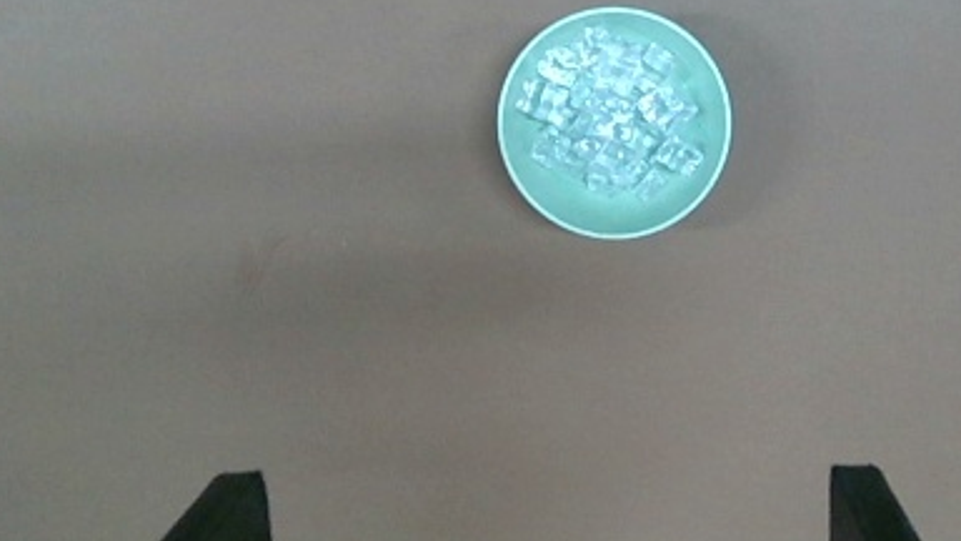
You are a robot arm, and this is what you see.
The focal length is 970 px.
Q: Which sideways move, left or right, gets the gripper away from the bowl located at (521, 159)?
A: right
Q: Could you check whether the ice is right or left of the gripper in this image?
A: right
